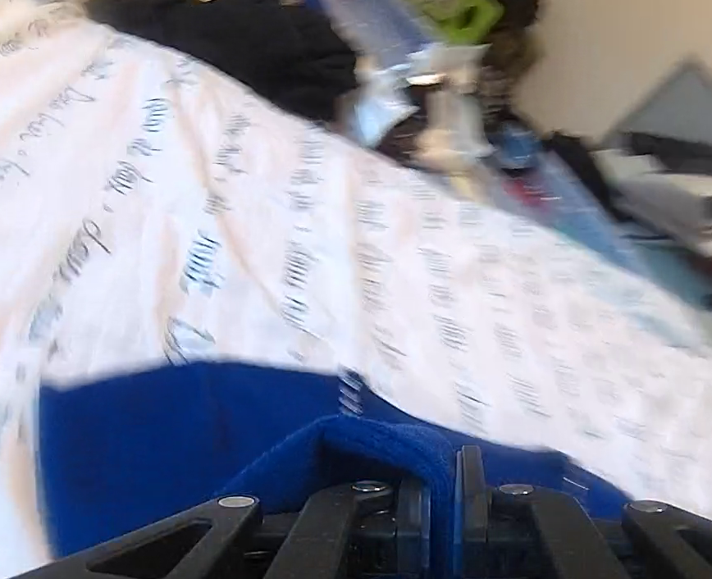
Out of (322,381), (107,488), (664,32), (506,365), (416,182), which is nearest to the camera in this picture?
(107,488)

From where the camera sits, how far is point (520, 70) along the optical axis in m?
2.520

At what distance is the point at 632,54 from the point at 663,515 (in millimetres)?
2665

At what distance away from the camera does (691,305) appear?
1595 mm

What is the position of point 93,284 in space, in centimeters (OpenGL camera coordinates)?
(-13.4, 0.4, -29.0)

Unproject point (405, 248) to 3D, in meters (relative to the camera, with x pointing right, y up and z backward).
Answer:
(0.041, 0.034, -0.505)

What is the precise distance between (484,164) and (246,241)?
610mm

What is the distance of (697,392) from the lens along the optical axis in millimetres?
679

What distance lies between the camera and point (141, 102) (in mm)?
422

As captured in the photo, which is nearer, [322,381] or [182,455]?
[182,455]

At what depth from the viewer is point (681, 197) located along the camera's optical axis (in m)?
1.512

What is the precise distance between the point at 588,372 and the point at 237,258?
0.352 m

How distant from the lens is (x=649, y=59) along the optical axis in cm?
221.6

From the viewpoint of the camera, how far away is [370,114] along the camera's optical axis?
67.5 cm

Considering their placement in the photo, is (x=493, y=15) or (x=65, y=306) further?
(x=493, y=15)

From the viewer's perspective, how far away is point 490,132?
36.01 inches

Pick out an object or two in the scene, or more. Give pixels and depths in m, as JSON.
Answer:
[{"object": "royal blue knit sweater", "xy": [175, 442], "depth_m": 0.253}]

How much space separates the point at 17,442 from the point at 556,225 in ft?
2.579
